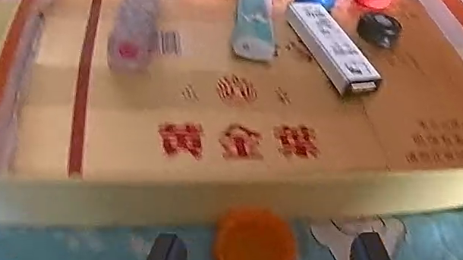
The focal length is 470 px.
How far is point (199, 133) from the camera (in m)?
0.21
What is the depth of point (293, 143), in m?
0.22
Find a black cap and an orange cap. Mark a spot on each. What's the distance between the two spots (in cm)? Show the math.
Black cap: pixel (375, 28), depth ~ 29.6 cm
Orange cap: pixel (253, 243), depth ~ 17.1 cm
Gap across the image ~ 13.1 cm
Depth gap = 29.6 - 17.1 = 12.5 cm
Total distance = sqrt(gap across the image**2 + depth gap**2) = sqrt(13.1**2 + 12.5**2) = 18.1 cm
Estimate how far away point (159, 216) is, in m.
0.17
